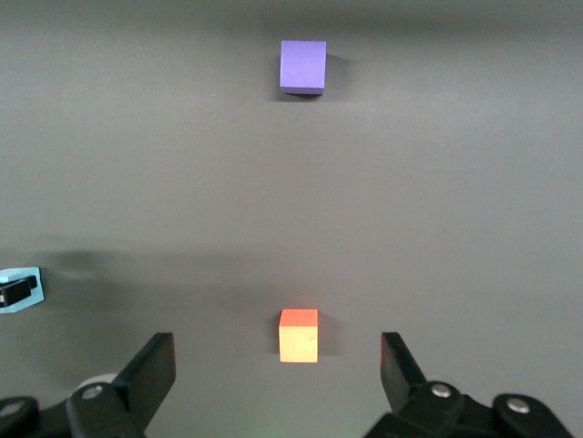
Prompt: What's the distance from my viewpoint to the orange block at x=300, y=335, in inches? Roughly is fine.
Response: 22 in

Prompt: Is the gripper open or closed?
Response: It is open.

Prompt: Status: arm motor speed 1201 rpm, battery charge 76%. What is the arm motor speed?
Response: 1201 rpm

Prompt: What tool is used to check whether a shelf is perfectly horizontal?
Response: A spirit level.

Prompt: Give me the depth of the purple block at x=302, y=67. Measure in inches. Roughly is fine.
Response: 19 in

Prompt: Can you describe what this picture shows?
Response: Two dark gripper fingers reach in from the bottom over a plain grey surface holding a purple block, an orange block, and a light blue object with a black part at the left edge.

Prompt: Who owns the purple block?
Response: The photo can't tell me that.

